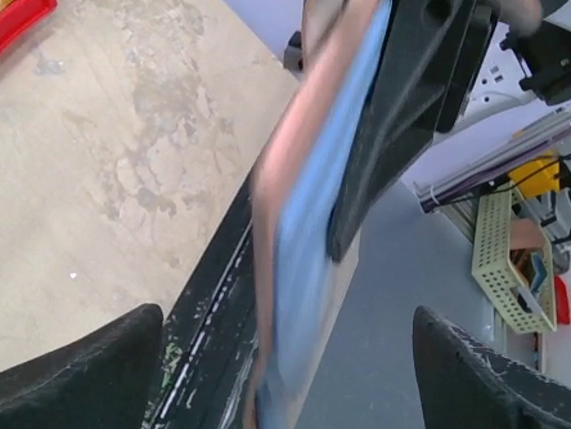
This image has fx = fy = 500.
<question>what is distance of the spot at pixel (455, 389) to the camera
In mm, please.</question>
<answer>100 millimeters</answer>
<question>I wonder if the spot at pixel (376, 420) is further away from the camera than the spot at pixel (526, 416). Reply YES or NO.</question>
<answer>YES</answer>
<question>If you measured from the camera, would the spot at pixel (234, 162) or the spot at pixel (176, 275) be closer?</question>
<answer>the spot at pixel (176, 275)</answer>
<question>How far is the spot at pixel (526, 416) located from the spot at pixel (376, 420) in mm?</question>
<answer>618 millimeters</answer>
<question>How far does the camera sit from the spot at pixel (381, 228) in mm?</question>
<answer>831 millimeters</answer>
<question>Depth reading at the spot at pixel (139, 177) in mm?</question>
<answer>559 millimeters</answer>
